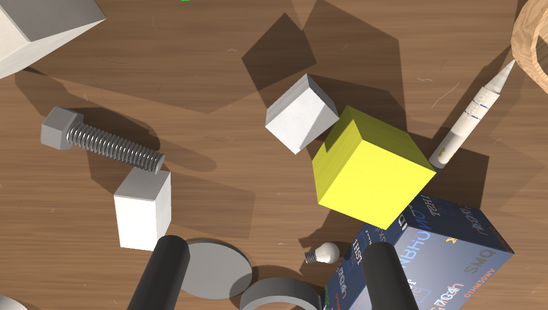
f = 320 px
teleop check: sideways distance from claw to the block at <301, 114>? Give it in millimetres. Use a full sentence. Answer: The left-right offset of the block at <301, 114> with respect to the end effector is 16 mm right.
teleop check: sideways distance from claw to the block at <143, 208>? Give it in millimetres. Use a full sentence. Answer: The left-right offset of the block at <143, 208> with respect to the end effector is 112 mm left.
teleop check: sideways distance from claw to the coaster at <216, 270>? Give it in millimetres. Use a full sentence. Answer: The left-right offset of the coaster at <216, 270> with respect to the end effector is 70 mm left.
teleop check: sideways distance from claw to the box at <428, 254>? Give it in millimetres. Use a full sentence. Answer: The left-right offset of the box at <428, 254> with respect to the end effector is 126 mm right.
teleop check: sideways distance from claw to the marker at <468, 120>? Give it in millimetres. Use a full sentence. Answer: The left-right offset of the marker at <468, 120> with respect to the end effector is 148 mm right.
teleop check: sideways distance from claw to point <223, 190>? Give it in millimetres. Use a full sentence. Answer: The left-right offset of point <223, 190> with respect to the end effector is 53 mm left.
